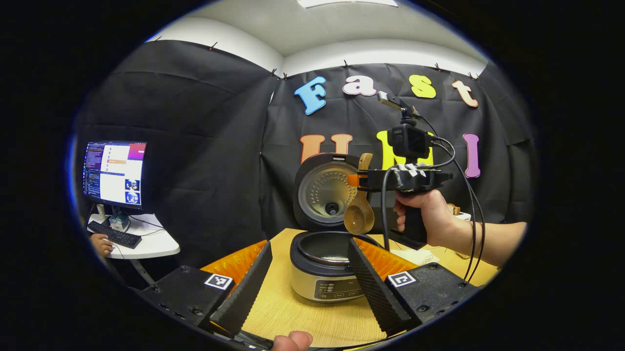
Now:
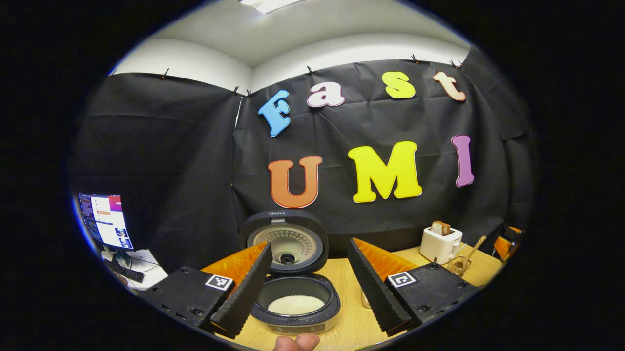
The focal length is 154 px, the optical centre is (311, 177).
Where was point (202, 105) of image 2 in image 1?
[242, 78]
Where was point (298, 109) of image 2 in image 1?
[333, 94]
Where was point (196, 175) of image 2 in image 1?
[227, 139]
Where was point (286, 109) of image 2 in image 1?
[322, 93]
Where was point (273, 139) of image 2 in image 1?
[307, 117]
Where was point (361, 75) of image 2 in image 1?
[391, 74]
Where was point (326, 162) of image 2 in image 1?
[356, 140]
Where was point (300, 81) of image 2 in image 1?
[336, 71]
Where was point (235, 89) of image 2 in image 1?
[273, 71]
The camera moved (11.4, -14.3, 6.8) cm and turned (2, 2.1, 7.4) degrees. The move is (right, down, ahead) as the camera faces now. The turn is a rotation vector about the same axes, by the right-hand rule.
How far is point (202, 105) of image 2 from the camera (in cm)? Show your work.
Match in image 1: (242, 78)
Lens distortion: too large to triangulate
Estimated depth ≈ 73.5 cm
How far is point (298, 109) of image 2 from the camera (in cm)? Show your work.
Match in image 1: (333, 94)
Lens distortion: too large to triangulate
Estimated depth ≈ 82.4 cm
